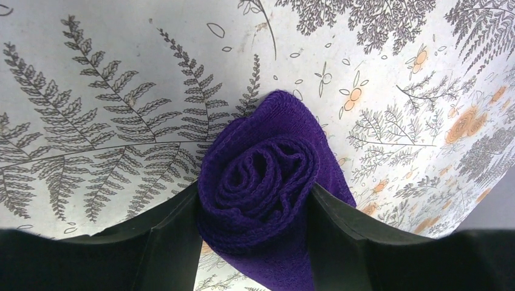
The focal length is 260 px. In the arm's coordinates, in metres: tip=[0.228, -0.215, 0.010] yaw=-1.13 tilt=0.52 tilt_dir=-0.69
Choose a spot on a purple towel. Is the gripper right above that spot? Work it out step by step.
Purple towel: at (269, 157)
Where the gripper would land: (254, 182)
Gap right in the image ≈ 0.004 m
Gap up in the image ≈ 0.025 m
Image right, in the arm's axes = (cos(yaw), sin(yaw)) = (cos(-1.13), sin(-1.13)) = (0.427, -0.904)
Image up, in the arm's axes = (-sin(yaw), cos(yaw)) = (0.904, 0.427)
Move = gap right · image right + gap up · image up = 0.004 · (0.427, -0.904) + 0.025 · (0.904, 0.427) = (0.024, 0.007) m
New position = tip + move = (0.228, -0.215) + (0.024, 0.007) = (0.252, -0.208) m
Distance to move = √(0.024² + 0.007²) = 0.025 m
Lined up (within 0.02 m)? 0.025 ≥ 0.02, so no
